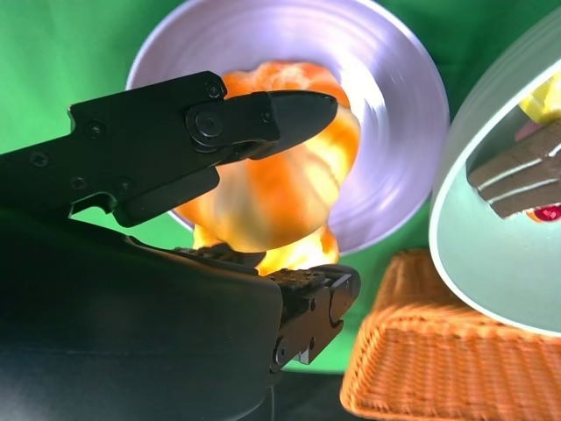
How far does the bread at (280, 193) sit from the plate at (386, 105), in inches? around 4.4 in
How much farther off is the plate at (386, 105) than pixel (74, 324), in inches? around 6.1 in
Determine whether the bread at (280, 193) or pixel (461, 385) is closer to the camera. the bread at (280, 193)
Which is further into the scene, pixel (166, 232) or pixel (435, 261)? pixel (166, 232)
